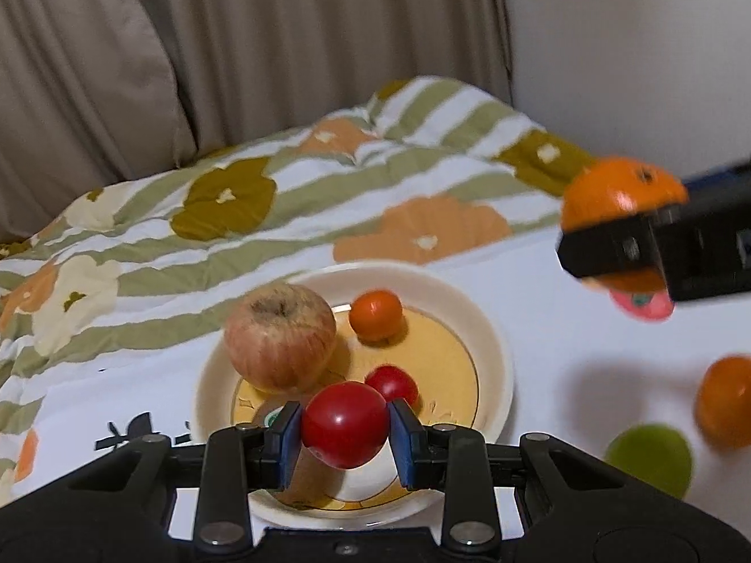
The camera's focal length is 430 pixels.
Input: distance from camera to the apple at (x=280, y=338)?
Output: about 9.2 inches
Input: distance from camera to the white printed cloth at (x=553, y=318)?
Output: about 11.1 inches
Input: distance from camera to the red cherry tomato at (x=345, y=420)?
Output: about 5.2 inches
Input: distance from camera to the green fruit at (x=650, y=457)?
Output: about 6.0 inches
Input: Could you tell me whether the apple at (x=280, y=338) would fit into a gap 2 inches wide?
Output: no
